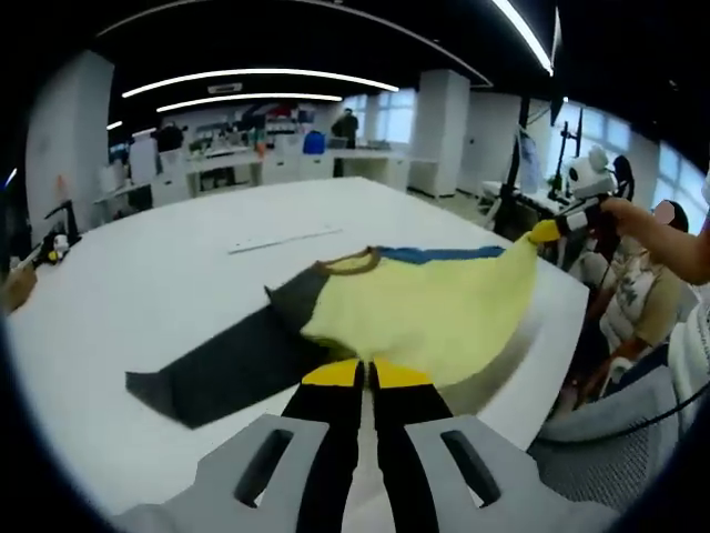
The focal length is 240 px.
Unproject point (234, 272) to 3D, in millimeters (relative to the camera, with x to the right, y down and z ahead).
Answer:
(-243, 20, 390)

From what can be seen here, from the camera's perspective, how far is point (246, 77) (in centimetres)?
331.2

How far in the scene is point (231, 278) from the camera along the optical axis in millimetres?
373

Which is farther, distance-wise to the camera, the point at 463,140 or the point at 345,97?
the point at 345,97

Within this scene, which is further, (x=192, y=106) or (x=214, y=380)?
(x=192, y=106)

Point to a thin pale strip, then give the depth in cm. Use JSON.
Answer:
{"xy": [284, 239], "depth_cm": 51.5}

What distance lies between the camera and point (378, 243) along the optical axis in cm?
53.9

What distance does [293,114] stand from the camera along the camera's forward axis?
4774 mm

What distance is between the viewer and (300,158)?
2212 millimetres

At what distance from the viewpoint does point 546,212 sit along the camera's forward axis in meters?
0.59

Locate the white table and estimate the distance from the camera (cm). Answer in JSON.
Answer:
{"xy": [166, 278], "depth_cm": 34.3}

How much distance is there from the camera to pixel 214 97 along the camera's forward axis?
3.42 m

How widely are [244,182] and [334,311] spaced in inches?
183.09

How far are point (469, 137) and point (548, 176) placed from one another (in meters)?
1.77

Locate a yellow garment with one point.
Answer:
[433, 311]

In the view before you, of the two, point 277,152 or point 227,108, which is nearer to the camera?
point 277,152

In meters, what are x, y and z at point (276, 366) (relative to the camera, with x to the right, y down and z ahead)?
(-0.102, 0.121, 0.239)

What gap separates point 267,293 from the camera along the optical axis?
0.34m

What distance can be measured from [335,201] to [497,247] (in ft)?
1.79

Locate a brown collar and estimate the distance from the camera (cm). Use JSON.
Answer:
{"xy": [350, 263], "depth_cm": 43.7}

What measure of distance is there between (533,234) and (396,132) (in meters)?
5.08
